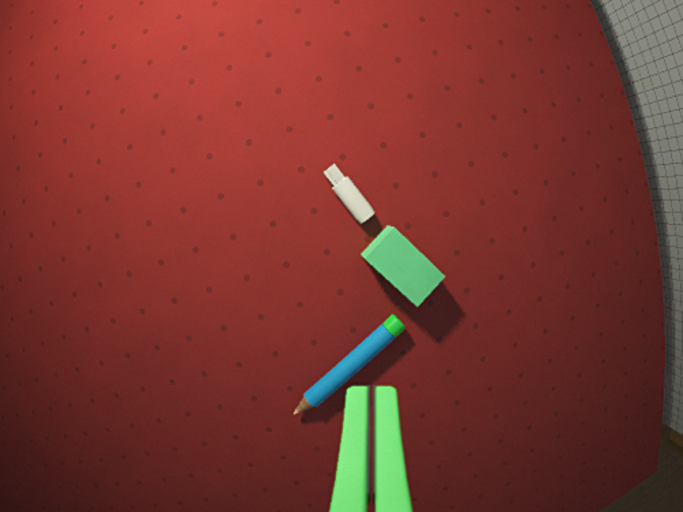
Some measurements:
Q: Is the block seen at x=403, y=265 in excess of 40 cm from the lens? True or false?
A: false
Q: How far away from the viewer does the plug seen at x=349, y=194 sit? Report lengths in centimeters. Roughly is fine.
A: ~32 cm
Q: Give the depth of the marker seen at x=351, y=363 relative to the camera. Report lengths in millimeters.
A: ~332 mm
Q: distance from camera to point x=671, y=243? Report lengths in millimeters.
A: ~428 mm
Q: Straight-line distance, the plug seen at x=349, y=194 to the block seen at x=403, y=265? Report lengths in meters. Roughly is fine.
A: ~0.07 m
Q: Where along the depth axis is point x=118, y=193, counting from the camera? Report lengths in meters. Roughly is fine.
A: ~0.32 m
